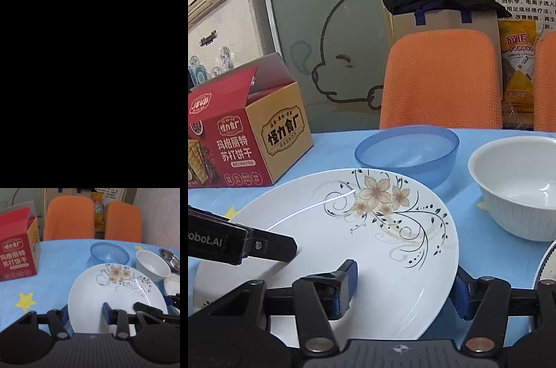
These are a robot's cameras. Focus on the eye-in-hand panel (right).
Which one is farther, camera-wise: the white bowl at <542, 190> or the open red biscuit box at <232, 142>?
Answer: open red biscuit box
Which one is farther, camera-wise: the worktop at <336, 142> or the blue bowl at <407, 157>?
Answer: worktop
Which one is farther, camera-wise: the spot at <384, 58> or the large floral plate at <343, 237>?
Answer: spot at <384, 58>
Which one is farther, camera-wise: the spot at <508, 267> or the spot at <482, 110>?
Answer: spot at <482, 110>
